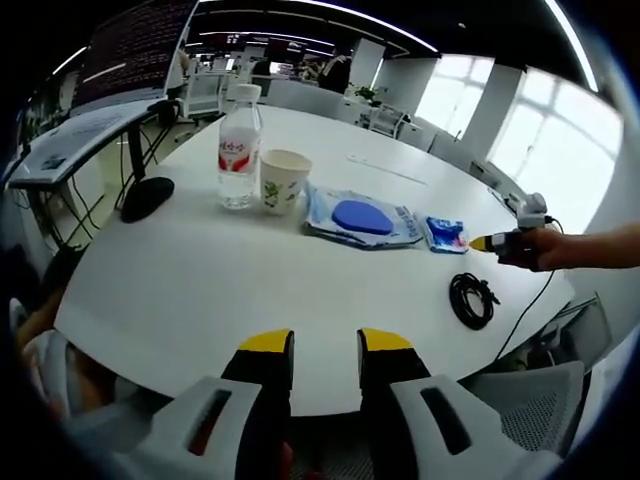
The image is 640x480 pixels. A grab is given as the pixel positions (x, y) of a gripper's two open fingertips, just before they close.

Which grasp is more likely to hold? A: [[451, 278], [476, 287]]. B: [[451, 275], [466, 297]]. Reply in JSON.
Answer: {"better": "B", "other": "too_narrow"}

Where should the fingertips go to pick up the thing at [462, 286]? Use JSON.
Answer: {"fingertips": [[456, 267], [479, 300]]}

